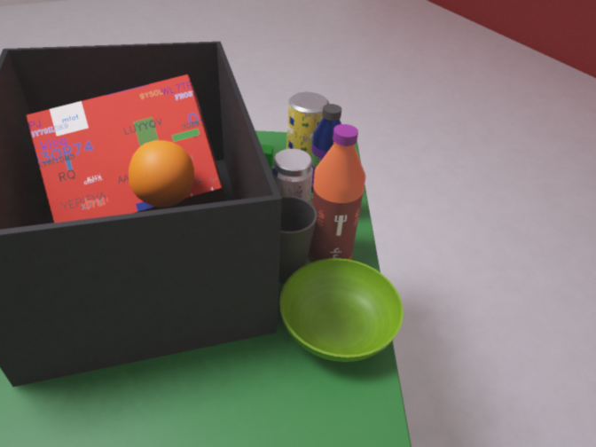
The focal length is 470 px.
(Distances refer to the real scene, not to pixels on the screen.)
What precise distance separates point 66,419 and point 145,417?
81mm

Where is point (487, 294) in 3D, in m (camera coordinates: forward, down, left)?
(1.580, 0.242, -0.641)

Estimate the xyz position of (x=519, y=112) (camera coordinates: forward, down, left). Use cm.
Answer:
(259.1, -62.0, -123.3)

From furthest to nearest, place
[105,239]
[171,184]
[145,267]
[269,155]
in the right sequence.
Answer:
[269,155] > [171,184] > [145,267] > [105,239]

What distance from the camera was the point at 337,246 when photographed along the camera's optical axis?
660 millimetres

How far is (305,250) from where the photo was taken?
0.634 meters

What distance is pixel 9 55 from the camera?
67.9cm

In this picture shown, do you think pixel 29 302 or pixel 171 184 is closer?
pixel 29 302

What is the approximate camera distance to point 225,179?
84.1 centimetres

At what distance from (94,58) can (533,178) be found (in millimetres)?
1959

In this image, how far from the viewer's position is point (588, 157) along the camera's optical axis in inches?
89.61

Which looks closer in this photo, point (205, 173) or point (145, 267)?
point (145, 267)

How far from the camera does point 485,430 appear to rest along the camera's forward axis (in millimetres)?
1229

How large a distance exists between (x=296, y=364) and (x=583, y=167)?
2170 mm

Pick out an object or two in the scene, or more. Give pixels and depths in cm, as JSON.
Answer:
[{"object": "box", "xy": [106, 145], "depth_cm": 60.8}, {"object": "bottle", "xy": [337, 198], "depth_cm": 60.3}, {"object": "can", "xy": [303, 120], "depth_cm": 83.9}, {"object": "bowl", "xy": [341, 309], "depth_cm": 63.6}]

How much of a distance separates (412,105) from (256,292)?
2254mm

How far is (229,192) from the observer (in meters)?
0.813

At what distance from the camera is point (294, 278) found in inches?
24.62
